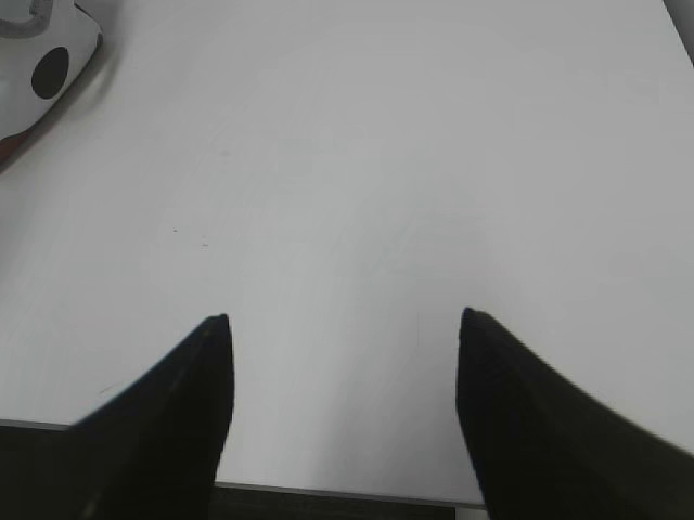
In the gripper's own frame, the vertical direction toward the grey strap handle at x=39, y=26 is up.
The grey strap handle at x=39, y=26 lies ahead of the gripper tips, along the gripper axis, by 356 mm.
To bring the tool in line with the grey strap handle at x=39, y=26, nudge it left.
